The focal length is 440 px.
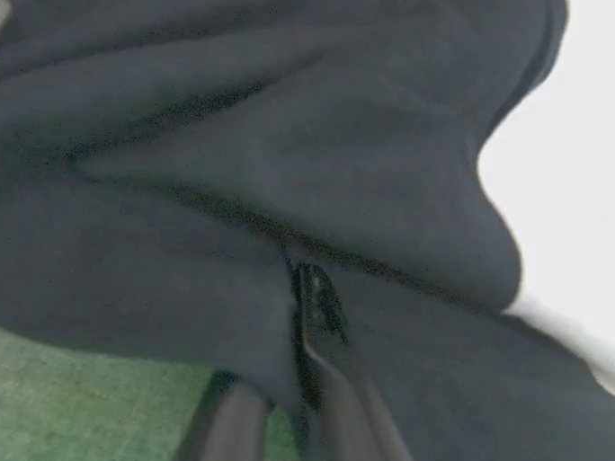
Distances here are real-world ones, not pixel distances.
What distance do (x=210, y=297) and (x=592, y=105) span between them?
14.9 cm

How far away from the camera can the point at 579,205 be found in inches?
5.63

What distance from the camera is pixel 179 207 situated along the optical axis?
99mm

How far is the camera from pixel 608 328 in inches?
5.21

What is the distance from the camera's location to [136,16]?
0.102 meters

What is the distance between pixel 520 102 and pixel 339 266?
7.8cm

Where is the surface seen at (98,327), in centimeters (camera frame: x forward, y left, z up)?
(8.5, 4.2, -1.9)

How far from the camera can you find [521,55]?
0.130 m

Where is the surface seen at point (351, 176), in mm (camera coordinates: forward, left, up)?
(108, -10, 13)

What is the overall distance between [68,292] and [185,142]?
4.0 cm

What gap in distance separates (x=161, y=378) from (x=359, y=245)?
2.14 inches

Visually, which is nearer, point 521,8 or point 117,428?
point 117,428

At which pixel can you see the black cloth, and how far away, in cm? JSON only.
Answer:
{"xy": [206, 211], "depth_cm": 10.0}

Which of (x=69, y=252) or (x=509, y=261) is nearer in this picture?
(x=69, y=252)

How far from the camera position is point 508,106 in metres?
0.137

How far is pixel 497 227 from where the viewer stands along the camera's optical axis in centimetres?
12.2

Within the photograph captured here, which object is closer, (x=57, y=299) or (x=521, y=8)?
(x=57, y=299)

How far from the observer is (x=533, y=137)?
14.3 centimetres
